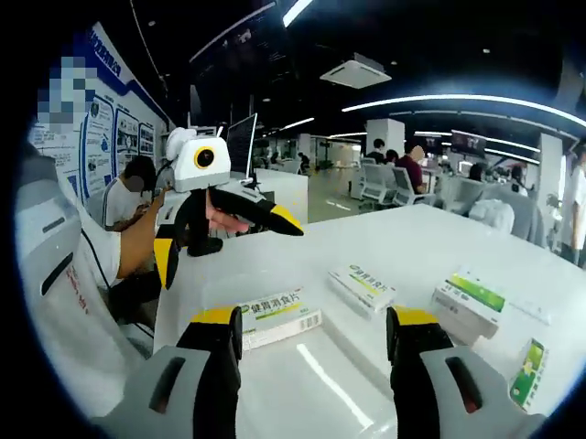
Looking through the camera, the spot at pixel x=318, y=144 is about 531.8 centimeters away.
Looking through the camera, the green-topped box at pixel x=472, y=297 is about 19.6 centimeters away.
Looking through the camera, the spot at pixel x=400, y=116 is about 452.9 centimeters away.
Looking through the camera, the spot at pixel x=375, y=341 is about 21.9 centimeters away.
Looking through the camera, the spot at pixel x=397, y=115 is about 454.5 centimeters away.
